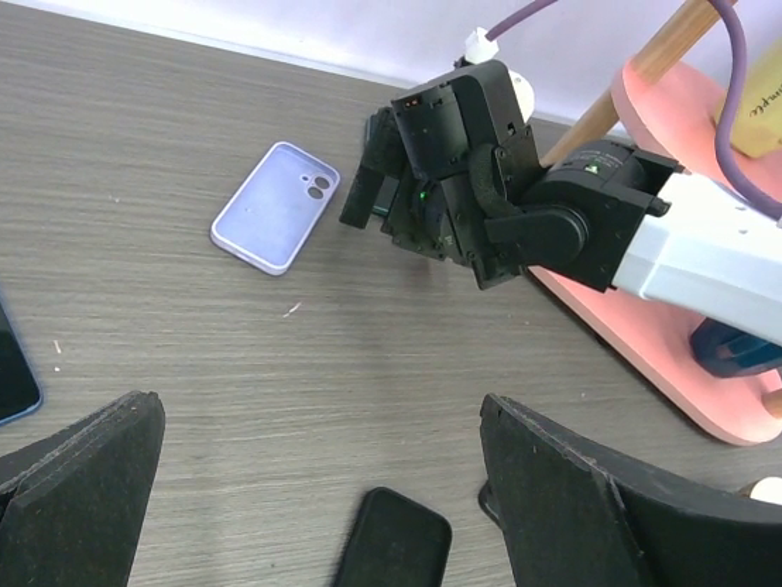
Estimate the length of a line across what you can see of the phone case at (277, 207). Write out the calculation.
Physical size ≈ 7.6 cm
Endpoints: (241, 186), (311, 228)
Apparent size = sqrt((311 - 241)^2 + (228 - 186)^2) = 82 px
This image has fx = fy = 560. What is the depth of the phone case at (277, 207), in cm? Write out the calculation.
Distance = focal length * physical size / apparent size = 560 * 7.6 / 82 = 51.9 cm
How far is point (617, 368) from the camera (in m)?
0.59
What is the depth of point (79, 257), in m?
0.43
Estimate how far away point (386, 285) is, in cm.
53.0
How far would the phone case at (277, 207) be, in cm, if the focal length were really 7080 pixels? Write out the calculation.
Distance = focal length * physical size / apparent size = 7080 * 7.6 / 82 = 656.2 cm
